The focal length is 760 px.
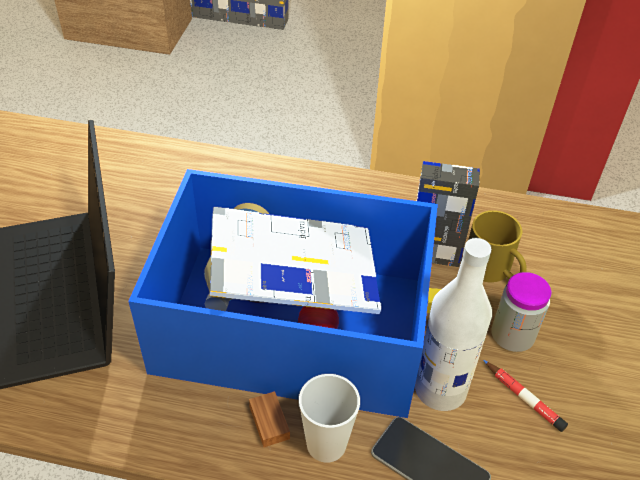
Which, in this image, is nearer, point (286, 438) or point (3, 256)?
point (286, 438)

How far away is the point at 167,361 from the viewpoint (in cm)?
106.8

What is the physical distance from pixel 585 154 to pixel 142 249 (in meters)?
1.802

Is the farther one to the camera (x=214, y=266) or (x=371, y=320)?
(x=371, y=320)

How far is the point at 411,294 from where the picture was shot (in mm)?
1213

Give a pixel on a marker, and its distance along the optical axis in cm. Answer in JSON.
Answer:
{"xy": [528, 397], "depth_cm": 107.6}

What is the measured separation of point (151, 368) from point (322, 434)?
29.0cm

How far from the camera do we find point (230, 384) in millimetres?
1083

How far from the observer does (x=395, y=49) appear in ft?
7.773

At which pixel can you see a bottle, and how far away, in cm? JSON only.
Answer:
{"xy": [455, 333], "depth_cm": 94.2}

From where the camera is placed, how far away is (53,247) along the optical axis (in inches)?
49.15

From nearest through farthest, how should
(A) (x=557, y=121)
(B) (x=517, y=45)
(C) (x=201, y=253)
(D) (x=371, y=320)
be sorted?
(D) (x=371, y=320) → (C) (x=201, y=253) → (B) (x=517, y=45) → (A) (x=557, y=121)

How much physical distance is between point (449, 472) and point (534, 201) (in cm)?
56.9

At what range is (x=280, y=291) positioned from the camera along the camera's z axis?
100.7cm

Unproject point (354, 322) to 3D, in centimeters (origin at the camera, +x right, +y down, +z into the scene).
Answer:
(5.3, 12.7, 117.3)

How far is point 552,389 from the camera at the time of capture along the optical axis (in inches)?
43.43

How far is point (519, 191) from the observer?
8.774 feet

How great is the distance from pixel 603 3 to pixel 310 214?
1467mm

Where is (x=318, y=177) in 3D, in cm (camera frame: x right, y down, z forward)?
(-0.3, -11.5, 140.0)
